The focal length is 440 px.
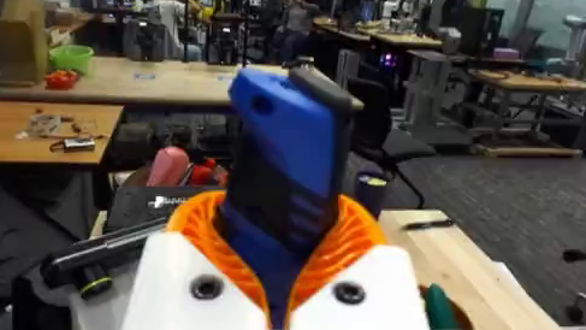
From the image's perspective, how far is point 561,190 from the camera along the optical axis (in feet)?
10.58

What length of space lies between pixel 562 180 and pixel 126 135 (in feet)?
10.20

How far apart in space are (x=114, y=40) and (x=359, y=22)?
106.58 inches

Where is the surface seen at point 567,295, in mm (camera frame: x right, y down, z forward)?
(1252, 599, 2090)

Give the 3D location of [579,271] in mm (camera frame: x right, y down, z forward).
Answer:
(1430, 535, 2292)

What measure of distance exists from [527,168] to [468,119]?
33.54 inches

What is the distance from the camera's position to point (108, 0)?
380.0cm

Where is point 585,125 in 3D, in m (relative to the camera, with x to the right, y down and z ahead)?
(2.565, -0.344, 4.033)

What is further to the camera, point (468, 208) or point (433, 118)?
point (433, 118)

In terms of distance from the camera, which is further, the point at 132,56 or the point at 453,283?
the point at 132,56

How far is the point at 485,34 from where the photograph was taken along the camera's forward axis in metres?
4.18

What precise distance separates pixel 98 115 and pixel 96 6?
2531mm

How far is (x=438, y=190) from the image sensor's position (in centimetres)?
301.6

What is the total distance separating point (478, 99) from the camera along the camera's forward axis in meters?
4.37

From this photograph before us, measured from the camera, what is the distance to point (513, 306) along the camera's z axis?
74.3 centimetres

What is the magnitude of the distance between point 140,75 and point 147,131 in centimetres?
35.5

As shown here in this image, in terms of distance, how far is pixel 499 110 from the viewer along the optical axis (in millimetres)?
3978

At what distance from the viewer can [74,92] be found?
198.3 cm

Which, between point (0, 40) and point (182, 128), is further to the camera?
point (182, 128)

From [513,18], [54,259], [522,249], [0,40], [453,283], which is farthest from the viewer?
[513,18]

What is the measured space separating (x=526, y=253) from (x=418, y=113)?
1.96 m

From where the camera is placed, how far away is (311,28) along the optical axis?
15.165 feet

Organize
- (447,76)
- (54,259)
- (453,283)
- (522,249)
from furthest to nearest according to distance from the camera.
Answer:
(447,76) > (522,249) > (453,283) > (54,259)
